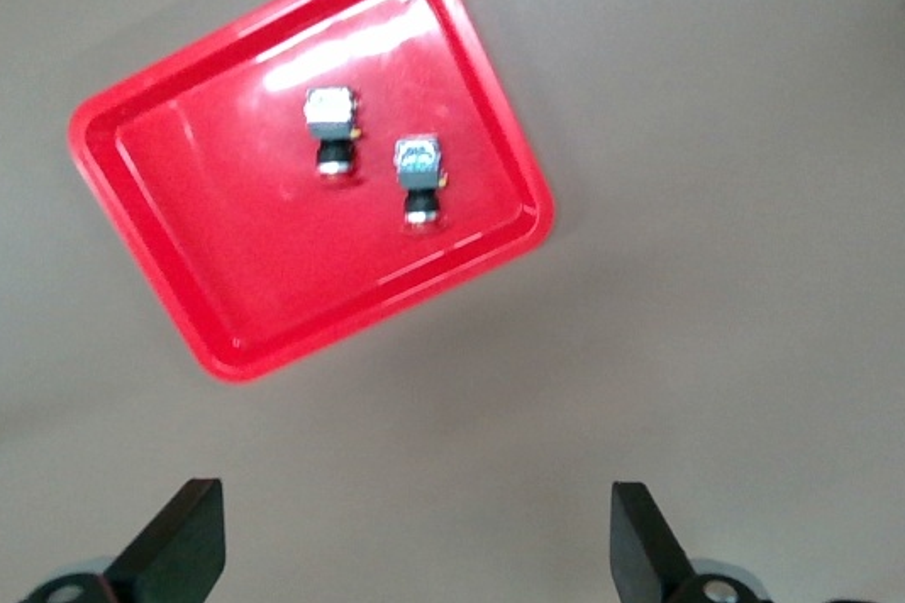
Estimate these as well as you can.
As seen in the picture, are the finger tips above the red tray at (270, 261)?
no
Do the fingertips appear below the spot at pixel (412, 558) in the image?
no
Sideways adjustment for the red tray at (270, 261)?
left: 156 mm
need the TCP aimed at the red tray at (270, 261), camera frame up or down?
up
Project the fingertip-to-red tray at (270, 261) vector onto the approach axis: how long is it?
409 mm
